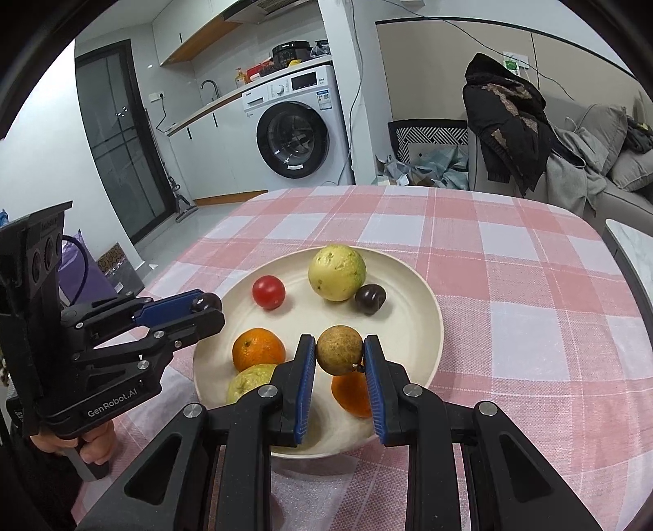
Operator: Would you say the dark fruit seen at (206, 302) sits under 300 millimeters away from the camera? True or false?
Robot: True.
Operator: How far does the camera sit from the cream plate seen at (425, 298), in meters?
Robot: Approximately 0.185 meters.
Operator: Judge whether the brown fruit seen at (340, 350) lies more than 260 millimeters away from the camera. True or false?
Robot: False.
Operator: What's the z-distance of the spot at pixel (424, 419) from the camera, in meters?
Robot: Approximately 0.065 meters.
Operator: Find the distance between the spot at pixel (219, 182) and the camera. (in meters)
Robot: Approximately 1.828 meters.
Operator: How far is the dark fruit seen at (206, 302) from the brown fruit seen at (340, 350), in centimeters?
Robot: Approximately 10.8 centimeters.
